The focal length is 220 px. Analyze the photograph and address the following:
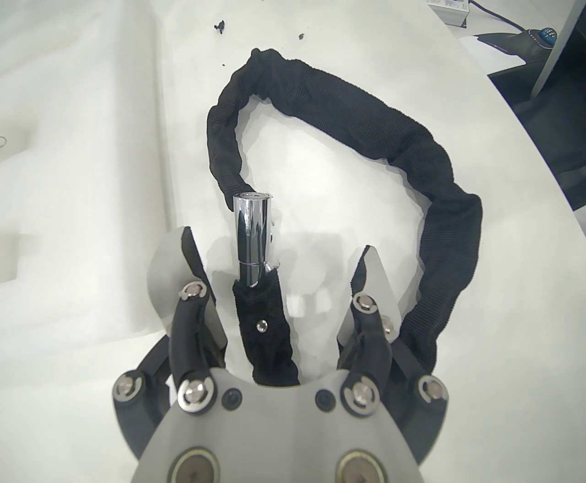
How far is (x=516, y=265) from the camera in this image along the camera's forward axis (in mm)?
133

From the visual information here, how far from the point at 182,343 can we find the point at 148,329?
0.202ft

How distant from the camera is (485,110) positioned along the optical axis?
0.507 feet

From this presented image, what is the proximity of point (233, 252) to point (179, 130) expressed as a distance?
0.112 m

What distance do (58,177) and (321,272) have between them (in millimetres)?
179

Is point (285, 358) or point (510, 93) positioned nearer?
point (285, 358)

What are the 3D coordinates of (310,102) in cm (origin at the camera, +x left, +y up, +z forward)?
(-2.0, 9.4, 14.1)

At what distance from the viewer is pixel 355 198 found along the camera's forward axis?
0.490ft

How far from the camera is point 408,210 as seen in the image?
0.145 m

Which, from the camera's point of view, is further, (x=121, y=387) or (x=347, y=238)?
(x=347, y=238)

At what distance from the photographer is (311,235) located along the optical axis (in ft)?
0.482

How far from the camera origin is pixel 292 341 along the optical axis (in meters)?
0.135

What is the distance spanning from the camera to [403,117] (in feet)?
0.418

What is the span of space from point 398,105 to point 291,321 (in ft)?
0.579

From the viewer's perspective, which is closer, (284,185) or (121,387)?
(121,387)

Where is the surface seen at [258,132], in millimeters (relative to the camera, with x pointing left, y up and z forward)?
(16, 86, 166)

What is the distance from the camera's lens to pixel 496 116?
0.153 meters

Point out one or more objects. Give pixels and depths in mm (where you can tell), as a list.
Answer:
- black fabric-sleeved chain (367,132)
- chrome lock cylinder (253,236): 110 mm
